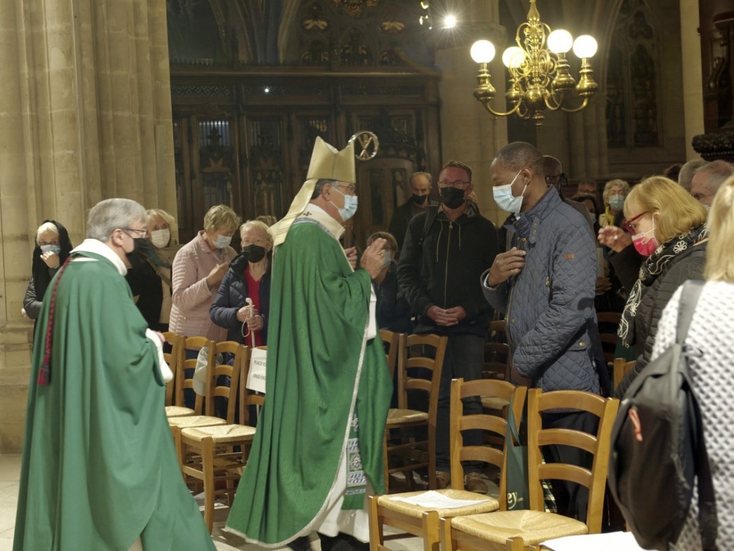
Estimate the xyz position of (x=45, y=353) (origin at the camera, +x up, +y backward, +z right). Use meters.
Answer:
(-0.29, -4.28, -1.22)

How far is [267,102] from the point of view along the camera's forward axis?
14.8 metres

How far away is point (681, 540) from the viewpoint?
232cm

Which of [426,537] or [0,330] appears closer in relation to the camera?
[426,537]

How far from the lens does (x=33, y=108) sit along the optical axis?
8.03 meters

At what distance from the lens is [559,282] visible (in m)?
4.60

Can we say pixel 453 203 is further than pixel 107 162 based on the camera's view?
No

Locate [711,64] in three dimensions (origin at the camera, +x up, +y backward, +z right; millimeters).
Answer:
(1508, -8112, 2465)

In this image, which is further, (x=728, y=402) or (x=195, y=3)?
(x=195, y=3)

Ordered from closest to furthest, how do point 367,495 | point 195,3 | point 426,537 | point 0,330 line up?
1. point 426,537
2. point 367,495
3. point 0,330
4. point 195,3

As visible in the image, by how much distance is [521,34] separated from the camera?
56.6ft

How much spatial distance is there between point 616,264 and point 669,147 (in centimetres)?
1486

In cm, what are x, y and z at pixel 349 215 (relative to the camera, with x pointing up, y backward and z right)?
(28, -526, -8)

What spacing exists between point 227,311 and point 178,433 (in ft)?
3.28

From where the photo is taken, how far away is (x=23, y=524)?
14.1 feet

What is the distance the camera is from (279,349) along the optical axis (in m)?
5.12

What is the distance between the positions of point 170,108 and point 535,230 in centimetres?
560

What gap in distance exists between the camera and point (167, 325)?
851 centimetres

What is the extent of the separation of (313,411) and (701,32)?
4.88 metres

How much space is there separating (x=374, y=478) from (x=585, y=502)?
1.03m

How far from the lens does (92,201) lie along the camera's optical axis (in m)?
8.30

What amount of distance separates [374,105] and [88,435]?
11373 mm

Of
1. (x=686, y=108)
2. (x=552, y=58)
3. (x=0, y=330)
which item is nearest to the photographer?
(x=0, y=330)
